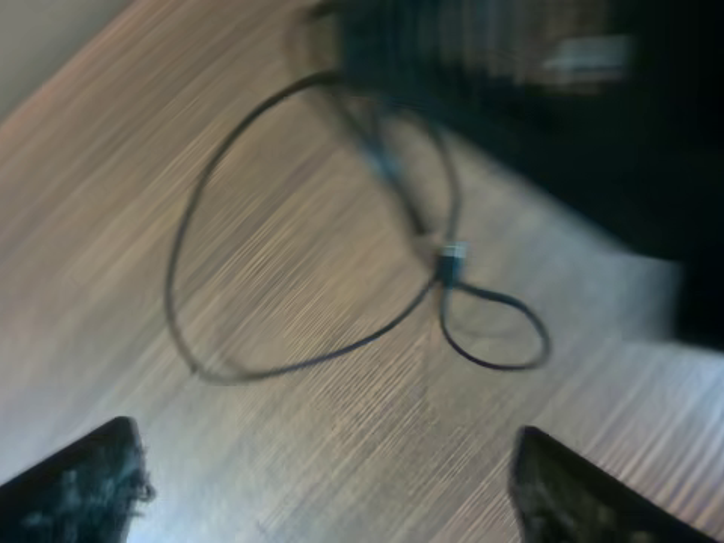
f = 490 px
<question>Along the viewing direction, how far away is the spot at 432,474?</question>
<answer>Maybe 12.9 inches.</answer>
<question>How distant is the spot at 350,201 from the spot at 432,474?</question>
<answer>~7.9 inches</answer>
<question>If I'm looking through this camera, how far away is the spot at 128,104?</question>
<answer>Depth: 15.3 inches.</answer>
<question>Which one is more in the foreground, the spot at 350,201 or the spot at 528,492?</question>
<answer>I'd say the spot at 528,492.</answer>
<question>In this picture, how far from the camera is the spot at 192,169?</question>
<answer>Roughly 14.8 inches from the viewpoint.</answer>
